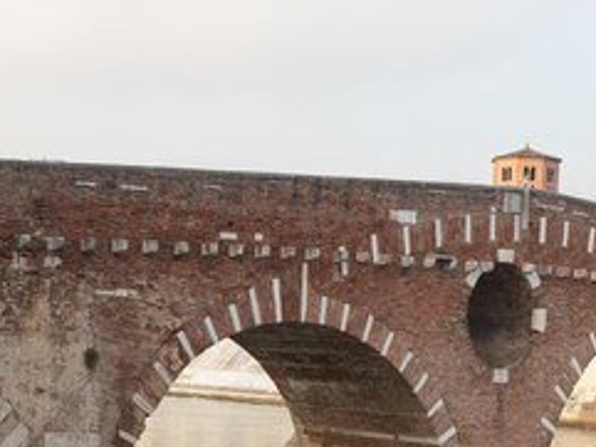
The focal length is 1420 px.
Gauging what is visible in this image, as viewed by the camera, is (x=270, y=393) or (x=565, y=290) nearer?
(x=565, y=290)

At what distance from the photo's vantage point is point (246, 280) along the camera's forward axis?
18.8m

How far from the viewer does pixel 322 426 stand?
23256mm

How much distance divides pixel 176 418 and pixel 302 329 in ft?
66.3

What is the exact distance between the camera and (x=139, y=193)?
17.7 m

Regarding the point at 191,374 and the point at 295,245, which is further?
the point at 191,374

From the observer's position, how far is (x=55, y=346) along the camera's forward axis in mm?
16890

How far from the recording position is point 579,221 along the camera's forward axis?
22863 millimetres

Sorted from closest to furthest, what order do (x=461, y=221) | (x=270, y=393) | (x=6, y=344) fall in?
(x=6, y=344), (x=461, y=221), (x=270, y=393)

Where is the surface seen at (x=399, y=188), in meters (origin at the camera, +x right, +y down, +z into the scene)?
(1.46, -0.49, 20.69)

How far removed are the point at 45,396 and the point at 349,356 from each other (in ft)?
19.0

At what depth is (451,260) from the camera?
69.2 feet

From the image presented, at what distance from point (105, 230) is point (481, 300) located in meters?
7.52

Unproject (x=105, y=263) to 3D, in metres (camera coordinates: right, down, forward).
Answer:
(-2.39, 0.49, 17.43)

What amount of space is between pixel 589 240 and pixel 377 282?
4.49 m

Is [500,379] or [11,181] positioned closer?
[11,181]

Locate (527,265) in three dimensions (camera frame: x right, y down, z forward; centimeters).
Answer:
(351, 65, 2201)

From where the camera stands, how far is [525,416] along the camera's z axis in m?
21.9

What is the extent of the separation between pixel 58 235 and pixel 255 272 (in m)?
3.03

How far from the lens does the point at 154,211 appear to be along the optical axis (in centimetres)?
1790

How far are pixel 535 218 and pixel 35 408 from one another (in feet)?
29.6

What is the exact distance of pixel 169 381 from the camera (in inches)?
702

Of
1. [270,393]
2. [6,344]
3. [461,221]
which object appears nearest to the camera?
[6,344]
